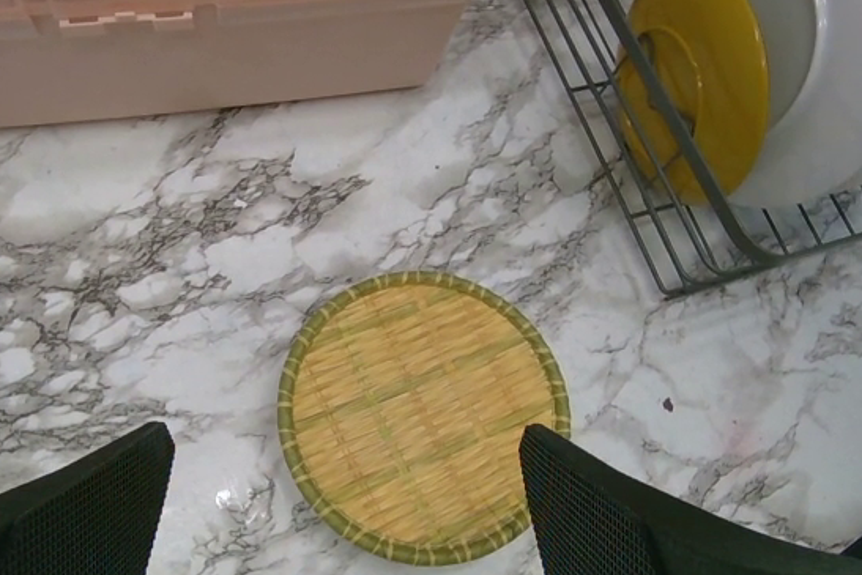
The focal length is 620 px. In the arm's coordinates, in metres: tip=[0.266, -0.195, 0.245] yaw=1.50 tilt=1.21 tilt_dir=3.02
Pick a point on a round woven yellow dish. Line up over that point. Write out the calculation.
Round woven yellow dish: at (415, 383)
Spot straight below the gripper: (314, 513)
Gap right in the image ≈ 0.061 m
Gap up in the image ≈ 0.081 m
Image right, in the arm's axes = (cos(yaw), sin(yaw)) = (cos(1.50), sin(1.50)) = (0.071, 0.997)
Image up, in the arm's axes = (-sin(yaw), cos(yaw)) = (-0.997, 0.071)
Move = gap right × image right + gap up × image up = 0.061 × (0.071, 0.997) + 0.081 × (-0.997, 0.071) = (-0.076, 0.067) m
Goal = tip + move = (0.266, -0.195) + (-0.076, 0.067) = (0.190, -0.128) m
Distance to move = √((-0.076)² + 0.067²) = 0.101 m
Already lined up (within 0.02 m)? 0.101 ≥ 0.02, so no
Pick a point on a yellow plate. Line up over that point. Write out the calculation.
Yellow plate: at (694, 25)
Spot straight below the gripper: (314, 513)
Gap right in the image ≈ 0.218 m
Gap up in the image ≈ 0.278 m
Image right, in the arm's axes = (cos(yaw), sin(yaw)) = (cos(1.50), sin(1.50)) = (0.071, 0.997)
Image up, in the arm's axes = (-sin(yaw), cos(yaw)) = (-0.997, 0.071)
Move = gap right × image right + gap up × image up = 0.218 × (0.071, 0.997) + 0.278 × (-0.997, 0.071) = (-0.262, 0.237) m
Goal = tip + move = (0.266, -0.195) + (-0.262, 0.237) = (0.004, 0.042) m
Distance to move = √((-0.262)² + 0.237²) = 0.353 m
Already lined up (within 0.02 m)? 0.353 ≥ 0.02, so no
